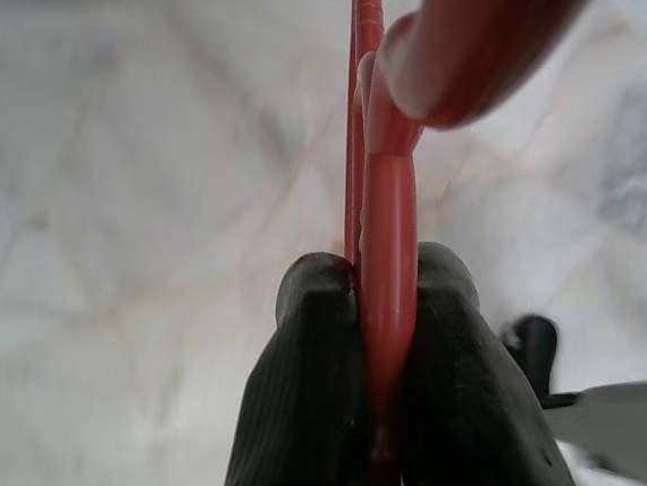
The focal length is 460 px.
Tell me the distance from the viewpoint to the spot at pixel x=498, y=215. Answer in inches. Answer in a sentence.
The distance between the lens and the spot at pixel x=498, y=215 is 24.9 in.
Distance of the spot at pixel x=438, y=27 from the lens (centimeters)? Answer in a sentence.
The distance from the camera to the spot at pixel x=438, y=27 is 6.9 cm.
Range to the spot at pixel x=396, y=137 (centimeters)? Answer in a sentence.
The z-distance from the camera to the spot at pixel x=396, y=137 is 7.2 cm.
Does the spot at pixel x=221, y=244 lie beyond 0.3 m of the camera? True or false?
true
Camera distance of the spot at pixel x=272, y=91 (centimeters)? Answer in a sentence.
Measured from the camera, the spot at pixel x=272, y=91 is 64.9 cm away.
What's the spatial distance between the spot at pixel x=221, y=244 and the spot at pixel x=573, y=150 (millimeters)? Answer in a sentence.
The spot at pixel x=573, y=150 lies at a distance from the spot at pixel x=221, y=244 of about 504 mm.
